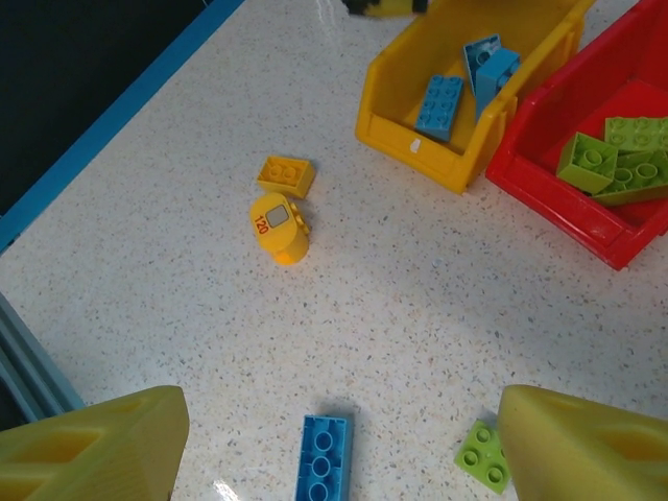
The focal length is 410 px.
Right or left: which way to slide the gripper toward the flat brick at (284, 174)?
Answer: Left
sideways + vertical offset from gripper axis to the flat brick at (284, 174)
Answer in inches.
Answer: Left by 2.1 in and down by 1.3 in
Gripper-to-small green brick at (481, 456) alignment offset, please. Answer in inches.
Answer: Right by 3.5 in and down by 6.0 in
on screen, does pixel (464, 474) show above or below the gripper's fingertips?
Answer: Below
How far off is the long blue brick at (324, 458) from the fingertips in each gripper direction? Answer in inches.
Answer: Left by 0.4 in, down by 6.9 in and forward by 4.7 in
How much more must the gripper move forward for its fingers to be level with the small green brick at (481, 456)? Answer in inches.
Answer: Approx. 4.1 in
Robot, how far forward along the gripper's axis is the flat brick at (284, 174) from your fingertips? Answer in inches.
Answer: Approx. 12.6 in
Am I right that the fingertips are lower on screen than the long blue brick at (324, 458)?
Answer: No
